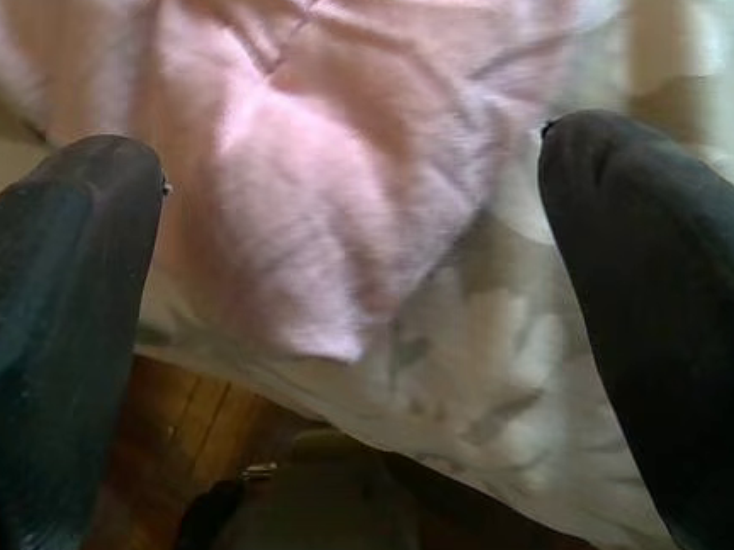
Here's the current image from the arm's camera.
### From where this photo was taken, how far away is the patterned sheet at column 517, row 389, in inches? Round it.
about 6 in

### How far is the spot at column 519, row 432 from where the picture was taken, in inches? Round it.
about 6 in

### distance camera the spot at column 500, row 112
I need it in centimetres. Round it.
about 11 cm

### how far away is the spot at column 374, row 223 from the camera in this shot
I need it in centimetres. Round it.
about 11 cm

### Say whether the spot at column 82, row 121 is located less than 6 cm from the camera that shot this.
no

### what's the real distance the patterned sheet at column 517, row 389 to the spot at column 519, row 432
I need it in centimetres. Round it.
about 1 cm

